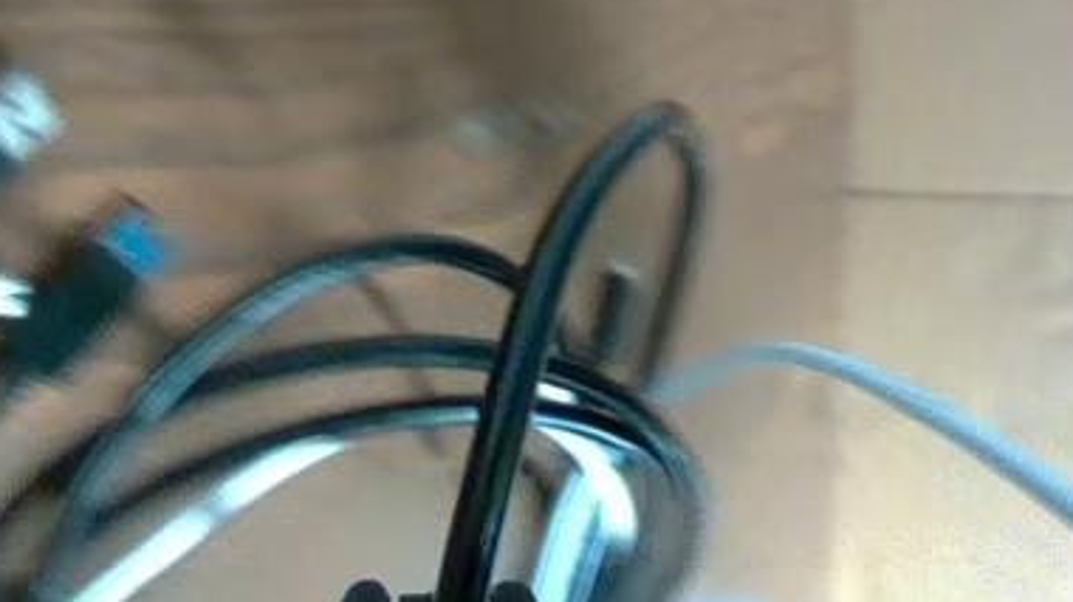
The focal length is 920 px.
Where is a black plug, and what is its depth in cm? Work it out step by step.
Position in the image: (111, 255)
Endpoints: (6, 369), (153, 217)
Apparent span = √((153 - 6)² + (369 - 217)²) = 211 px
Physical span ≈ 4.4 cm
Distance from the camera = focal length × physical span / apparent span = 920 × 4.4 / 211 = 19.2 cm
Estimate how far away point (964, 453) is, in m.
0.741
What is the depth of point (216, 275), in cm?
21.5
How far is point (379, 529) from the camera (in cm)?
27.6
